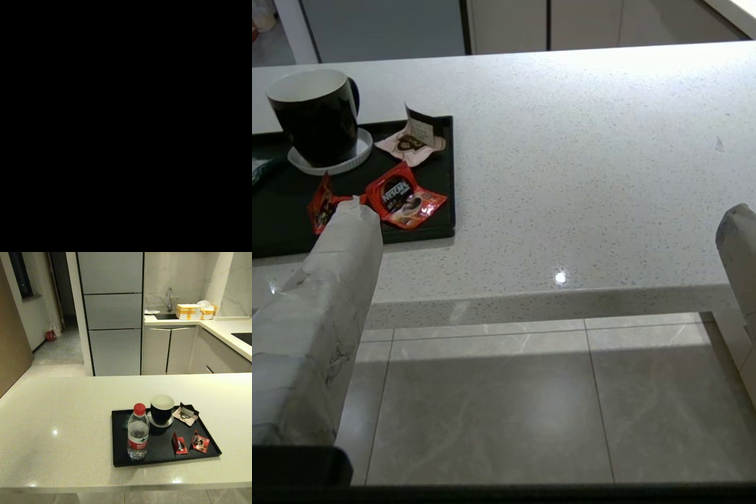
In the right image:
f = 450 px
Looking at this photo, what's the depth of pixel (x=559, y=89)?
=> It's roughly 68.8 centimetres from the lens.
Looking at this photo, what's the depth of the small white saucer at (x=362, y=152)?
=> It's roughly 56.2 centimetres from the lens.
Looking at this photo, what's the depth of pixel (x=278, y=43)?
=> It's roughly 349.3 centimetres from the lens.
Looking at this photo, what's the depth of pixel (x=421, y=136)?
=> It's roughly 57.4 centimetres from the lens.
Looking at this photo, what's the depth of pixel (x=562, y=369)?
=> It's roughly 130.7 centimetres from the lens.
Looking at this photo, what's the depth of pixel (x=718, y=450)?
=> It's roughly 112.1 centimetres from the lens.
